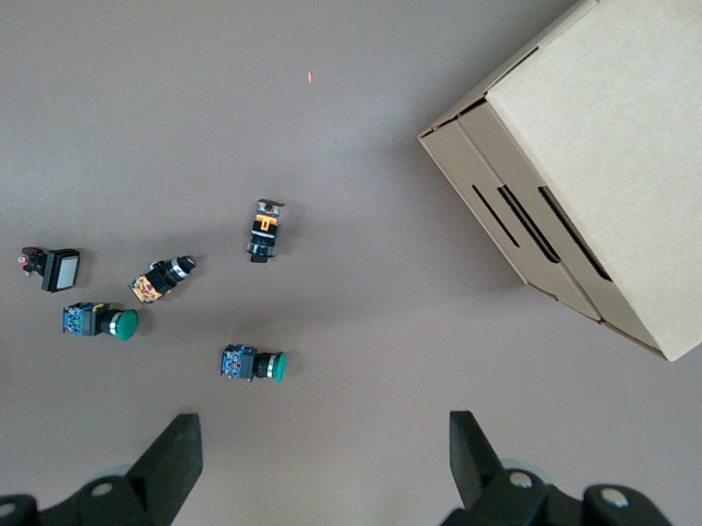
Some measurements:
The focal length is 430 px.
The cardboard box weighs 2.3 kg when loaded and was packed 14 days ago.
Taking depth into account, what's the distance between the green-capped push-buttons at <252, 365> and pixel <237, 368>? ~1.9 cm.
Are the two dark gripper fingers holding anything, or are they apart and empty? Apart and empty
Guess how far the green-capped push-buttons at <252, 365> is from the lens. ~53.9 cm.
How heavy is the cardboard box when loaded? 2.3 kg
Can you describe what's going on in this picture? Several small electronic components, which look like push-button switches, are scattered on a plain grey surface. A cardboard-coloured box with slots sits nearby, and two dark gripper fingers reach in from the bottom edge.
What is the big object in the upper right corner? It is a plain cardboard box with dark slots along its side.
